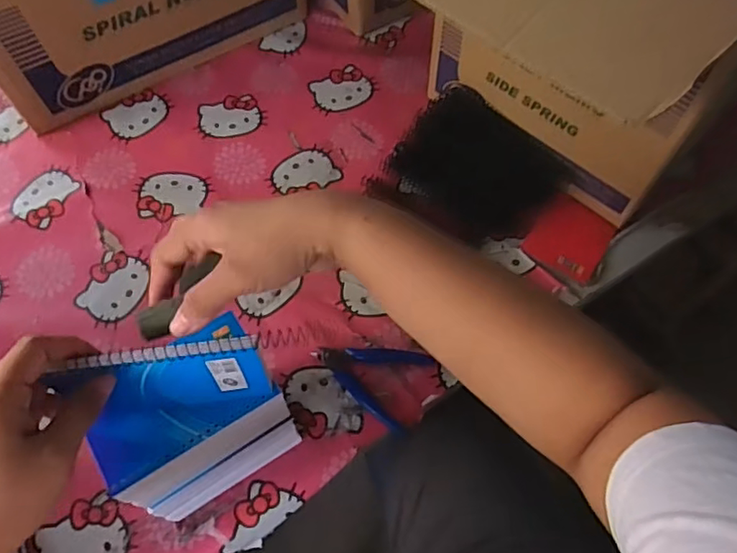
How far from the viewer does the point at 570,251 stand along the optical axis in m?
0.637

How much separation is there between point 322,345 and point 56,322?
0.291 meters

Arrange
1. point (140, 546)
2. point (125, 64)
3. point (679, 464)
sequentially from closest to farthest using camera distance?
point (679, 464), point (140, 546), point (125, 64)

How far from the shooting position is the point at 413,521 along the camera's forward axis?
56.7 centimetres

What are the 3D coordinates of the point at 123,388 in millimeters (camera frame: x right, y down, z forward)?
(-174, 80, 406)

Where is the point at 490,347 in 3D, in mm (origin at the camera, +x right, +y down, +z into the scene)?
(75, 44, 354)

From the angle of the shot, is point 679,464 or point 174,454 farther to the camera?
point 174,454

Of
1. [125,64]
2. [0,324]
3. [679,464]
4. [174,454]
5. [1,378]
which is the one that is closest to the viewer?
[679,464]

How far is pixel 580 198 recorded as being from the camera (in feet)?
2.101

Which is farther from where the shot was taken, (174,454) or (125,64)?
(125,64)

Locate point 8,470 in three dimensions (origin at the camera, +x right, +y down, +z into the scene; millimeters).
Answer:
(-188, 101, 298)

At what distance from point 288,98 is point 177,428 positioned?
1.631 ft

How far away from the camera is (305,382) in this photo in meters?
0.583

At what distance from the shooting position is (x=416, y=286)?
0.356 meters

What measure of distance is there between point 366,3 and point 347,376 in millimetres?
517

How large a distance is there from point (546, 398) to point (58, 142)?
2.262 ft

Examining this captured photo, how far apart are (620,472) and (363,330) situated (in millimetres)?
354

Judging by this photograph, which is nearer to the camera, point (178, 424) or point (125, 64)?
point (178, 424)

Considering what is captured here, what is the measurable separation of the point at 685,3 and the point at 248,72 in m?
0.549

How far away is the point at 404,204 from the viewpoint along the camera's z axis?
2.262ft

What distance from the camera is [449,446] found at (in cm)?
55.4

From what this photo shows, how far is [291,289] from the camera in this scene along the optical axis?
62.7 cm

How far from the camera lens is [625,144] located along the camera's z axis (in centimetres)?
57.0
